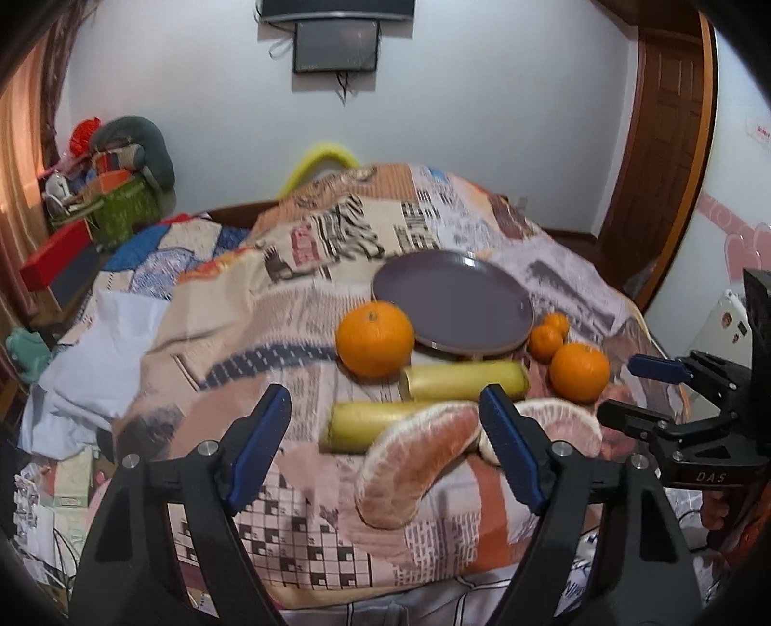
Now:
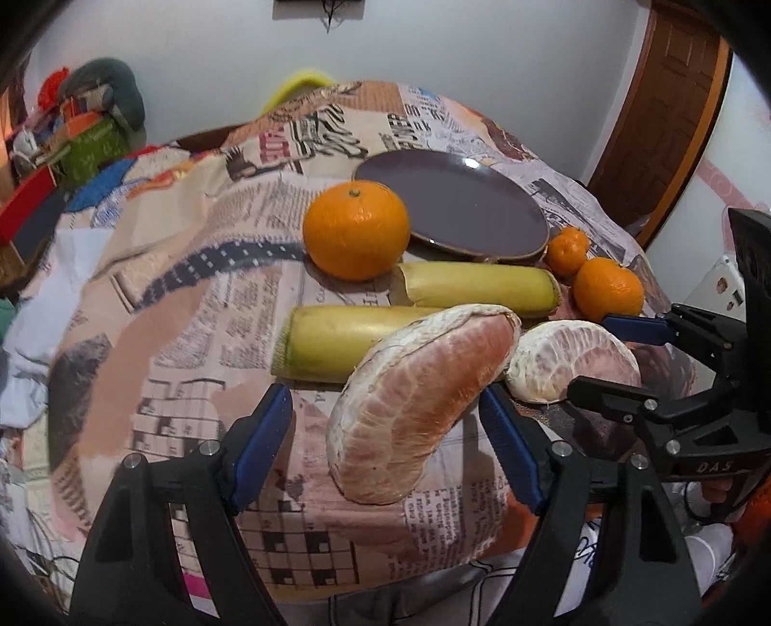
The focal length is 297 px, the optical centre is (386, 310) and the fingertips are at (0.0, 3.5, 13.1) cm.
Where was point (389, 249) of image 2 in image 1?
[398, 357]
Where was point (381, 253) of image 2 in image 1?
[393, 360]
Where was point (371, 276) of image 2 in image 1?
[386, 373]
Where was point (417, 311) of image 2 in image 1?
[415, 405]
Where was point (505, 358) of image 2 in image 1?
[471, 436]
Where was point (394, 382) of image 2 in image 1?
[394, 451]
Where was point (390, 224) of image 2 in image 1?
[399, 340]
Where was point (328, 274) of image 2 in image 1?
[355, 373]
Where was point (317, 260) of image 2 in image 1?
[347, 363]
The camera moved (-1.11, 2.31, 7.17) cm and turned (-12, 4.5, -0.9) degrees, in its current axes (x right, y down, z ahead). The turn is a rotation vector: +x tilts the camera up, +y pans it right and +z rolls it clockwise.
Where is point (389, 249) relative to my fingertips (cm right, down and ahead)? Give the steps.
Same point in image 1: (398, 357)
Lens distortion: small
With the camera's turn undone = (398, 357) rotated by (12, -4.5, 0.9) degrees = (374, 294)
Parallax in y = 294 − 249 = 45 px
Pixels from centre = 294 − 310 = -16 px
Depth = (focal length × move down − pixels from centre × move ahead) ÷ parallax = (297 × 2.31 − (-16) × 7.17) ÷ 45 = (686.07 − (-114.72)) ÷ 45 = 800.79 ÷ 45 = 17.8 cm
Right of the camera = (x − centre x) × depth ÷ focal length = (389 − 386) × 17.8 ÷ 297 = 0.2 cm
Down from the camera = (y − centre y) × depth ÷ focal length = (249 − 310) × 17.8 ÷ 297 = -3.7 cm
Offset = (right, down, depth) − fingertips = (0.2, -3.7, 17.8) − (0.0, 3.5, 13.1) = (0.2, -7.2, 4.7) cm
Between the fingers? no
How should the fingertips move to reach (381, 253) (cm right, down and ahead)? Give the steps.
Same point in image 1: (393, 360)
Lens distortion: small
With the camera's turn undone = (393, 360) rotated by (12, -4.5, 0.9) degrees = (369, 297)
Parallax in y = 297 − 253 = 44 px
Pixels from centre = 297 − 310 = -13 px
Depth = (focal length × move down − pixels from centre × move ahead) ÷ parallax = (297 × 2.31 − (-13) × 7.17) ÷ 44 = (686.07 − (-93.21)) ÷ 44 = 779.28 ÷ 44 = 17.7 cm
Right of the camera = (x − centre x) × depth ÷ focal length = (381 − 386) × 17.7 ÷ 297 = -0.3 cm
Down from the camera = (y − centre y) × depth ÷ focal length = (253 − 310) × 17.7 ÷ 297 = -3.4 cm
Offset = (right, down, depth) − fingertips = (-0.3, -3.4, 17.7) − (0.0, 3.5, 13.1) = (-0.3, -6.9, 4.6) cm
Between the fingers? no
